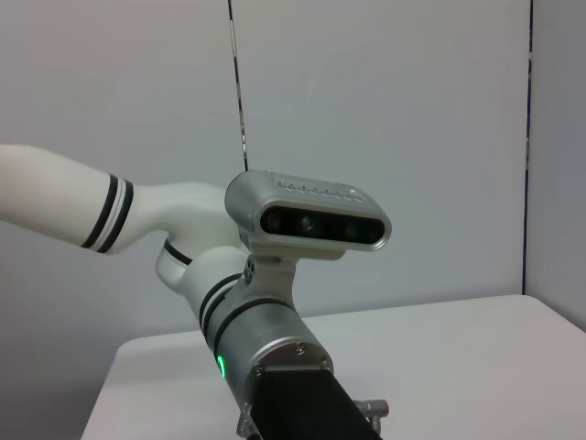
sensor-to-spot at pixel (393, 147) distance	77.3cm
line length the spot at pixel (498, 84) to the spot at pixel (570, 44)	10.6cm
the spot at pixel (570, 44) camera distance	68.6cm
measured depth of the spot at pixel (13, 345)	77.6cm
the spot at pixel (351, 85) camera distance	74.2cm
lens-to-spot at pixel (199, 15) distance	69.6cm
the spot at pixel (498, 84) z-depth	77.0cm
